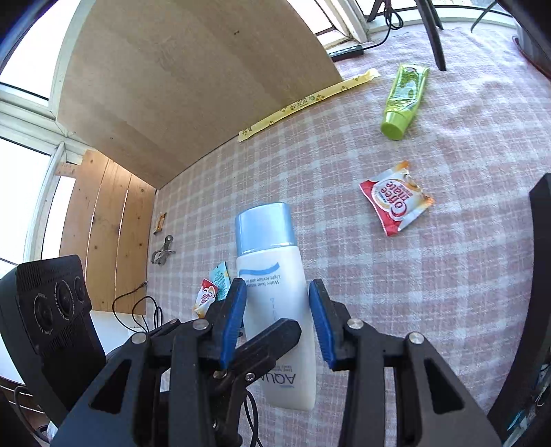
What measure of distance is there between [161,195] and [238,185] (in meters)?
0.336

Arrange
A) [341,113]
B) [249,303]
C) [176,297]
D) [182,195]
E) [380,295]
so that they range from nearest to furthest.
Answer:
[249,303] < [380,295] < [341,113] < [176,297] < [182,195]

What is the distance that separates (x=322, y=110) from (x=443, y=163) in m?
0.179

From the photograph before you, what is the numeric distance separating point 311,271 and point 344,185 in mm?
100

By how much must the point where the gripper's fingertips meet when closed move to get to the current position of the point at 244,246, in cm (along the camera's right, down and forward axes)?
(-2.1, -2.7, 0.2)

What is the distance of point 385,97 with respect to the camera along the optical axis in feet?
0.671

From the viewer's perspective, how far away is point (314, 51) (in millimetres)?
204

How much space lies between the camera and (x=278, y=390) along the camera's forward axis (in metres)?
0.108

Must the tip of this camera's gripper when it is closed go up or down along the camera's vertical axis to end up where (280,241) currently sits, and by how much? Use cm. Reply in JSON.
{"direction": "up", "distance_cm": 3.0}

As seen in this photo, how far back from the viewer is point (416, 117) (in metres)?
0.178

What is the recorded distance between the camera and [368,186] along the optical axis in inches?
7.85

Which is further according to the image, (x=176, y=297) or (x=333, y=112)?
(x=176, y=297)

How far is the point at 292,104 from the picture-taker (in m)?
0.287

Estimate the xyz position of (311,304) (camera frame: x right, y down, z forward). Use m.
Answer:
(0.020, 0.041, 0.112)

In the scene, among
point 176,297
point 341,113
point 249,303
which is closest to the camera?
point 249,303

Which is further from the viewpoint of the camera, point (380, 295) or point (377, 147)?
point (377, 147)

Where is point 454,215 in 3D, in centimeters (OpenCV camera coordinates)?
(16.4, -1.4, 14.4)

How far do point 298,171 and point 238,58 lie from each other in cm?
19.0

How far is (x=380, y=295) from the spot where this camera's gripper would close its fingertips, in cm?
10.9

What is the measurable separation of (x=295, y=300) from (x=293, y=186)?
17.4cm

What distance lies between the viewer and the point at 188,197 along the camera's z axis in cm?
42.2

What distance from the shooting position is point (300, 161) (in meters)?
0.265

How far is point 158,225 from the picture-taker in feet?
1.589

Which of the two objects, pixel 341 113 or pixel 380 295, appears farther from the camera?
pixel 341 113

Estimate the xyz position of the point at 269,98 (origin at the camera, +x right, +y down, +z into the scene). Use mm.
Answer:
(-10, -206, 286)

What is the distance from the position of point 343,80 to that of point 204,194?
12.37 inches

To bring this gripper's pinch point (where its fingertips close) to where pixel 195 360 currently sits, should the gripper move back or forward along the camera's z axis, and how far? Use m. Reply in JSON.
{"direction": "back", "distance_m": 0.071}
